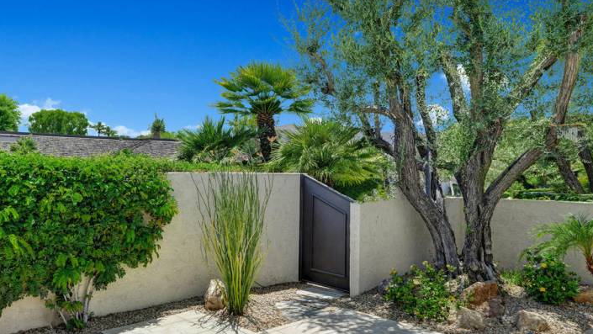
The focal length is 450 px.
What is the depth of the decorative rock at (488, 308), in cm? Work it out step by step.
Edge pixels: (476, 307), (505, 307)
Actual size ≈ 36.3 cm
Size in pixels = 505 - 476 = 29 px
Depth = focal length × actual size / size in pixels = 450 × 36.3 / 29 = 563.3 cm
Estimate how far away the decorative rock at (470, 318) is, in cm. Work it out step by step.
Edge pixels: (457, 318), (483, 318)
Actual size ≈ 30.4 cm
Size in pixels = 483 - 457 = 26 px
Depth = focal length × actual size / size in pixels = 450 × 30.4 / 26 = 526.2 cm
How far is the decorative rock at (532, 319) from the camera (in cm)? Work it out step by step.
Edge pixels: (515, 320), (548, 322)
Actual size ≈ 36.7 cm
Size in pixels = √((548 - 515)² + (322 - 320)²) = 33 px
Depth = focal length × actual size / size in pixels = 450 × 36.7 / 33 = 500.5 cm
